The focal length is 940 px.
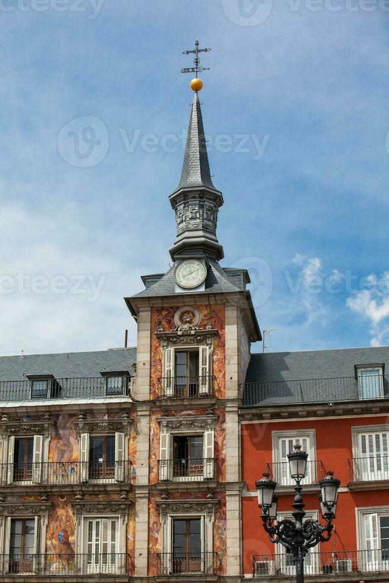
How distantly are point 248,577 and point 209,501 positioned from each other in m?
3.60

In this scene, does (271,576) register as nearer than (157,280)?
Yes

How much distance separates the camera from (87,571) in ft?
133

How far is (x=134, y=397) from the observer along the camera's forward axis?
143 feet

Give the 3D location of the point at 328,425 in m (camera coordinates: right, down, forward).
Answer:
(5.93, 5.93, 41.56)

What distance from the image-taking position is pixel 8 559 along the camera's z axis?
41.5 metres

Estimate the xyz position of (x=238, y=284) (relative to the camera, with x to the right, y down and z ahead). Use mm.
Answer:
(2182, -371, 46719)

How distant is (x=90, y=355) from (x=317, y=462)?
1435 cm

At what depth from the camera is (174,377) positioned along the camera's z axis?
43.3 meters

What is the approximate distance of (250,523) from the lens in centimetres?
4041

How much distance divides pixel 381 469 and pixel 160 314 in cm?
1252

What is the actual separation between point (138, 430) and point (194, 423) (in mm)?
2590

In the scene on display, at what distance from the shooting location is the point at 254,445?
41719 millimetres

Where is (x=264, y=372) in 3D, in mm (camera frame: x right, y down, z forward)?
(3428, 3982, 45906)

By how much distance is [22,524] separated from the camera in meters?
42.2

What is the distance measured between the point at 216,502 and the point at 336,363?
9.76 metres

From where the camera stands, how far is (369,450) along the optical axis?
40906 mm

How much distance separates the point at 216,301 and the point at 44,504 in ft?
40.0

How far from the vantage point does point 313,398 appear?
4312cm
